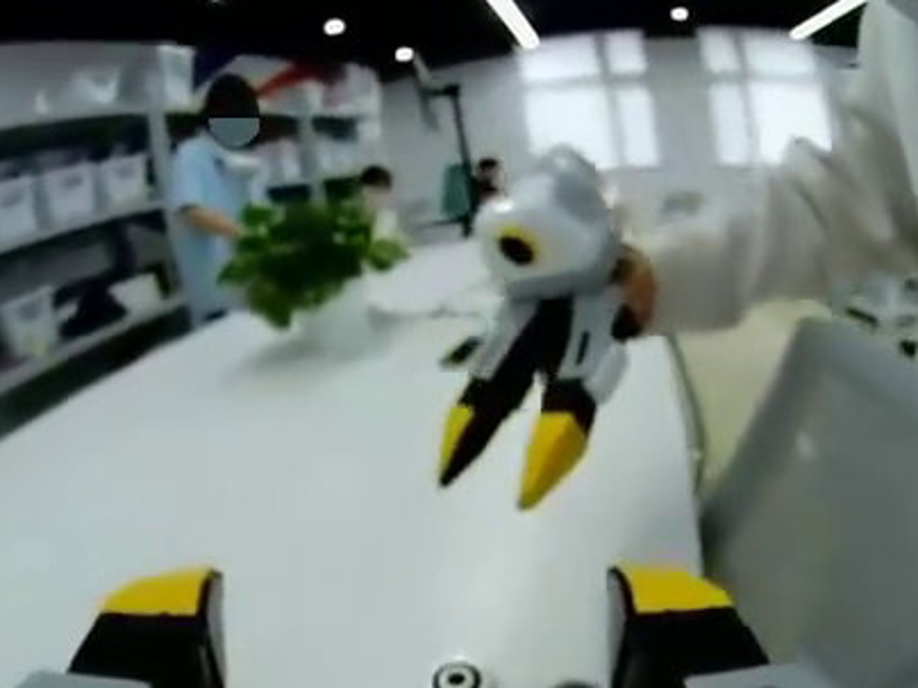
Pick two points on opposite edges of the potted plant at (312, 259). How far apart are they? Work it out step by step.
Actual size ≈ 26.8 cm
Endpoints: (278, 329), (341, 203)
Size in the image = √((341 − 278)² + (329 − 203)²) = 141 px
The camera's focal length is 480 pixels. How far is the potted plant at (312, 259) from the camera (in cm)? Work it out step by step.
Depth = focal length × actual size ÷ size in the image = 480 × 26.8 ÷ 141 = 91.2 cm
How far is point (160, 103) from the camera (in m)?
2.12
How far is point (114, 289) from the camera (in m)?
2.26
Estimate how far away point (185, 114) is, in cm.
231.9
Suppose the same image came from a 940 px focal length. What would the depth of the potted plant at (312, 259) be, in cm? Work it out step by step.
Depth = focal length × actual size ÷ size in the image = 940 × 26.8 ÷ 141 = 178.7 cm
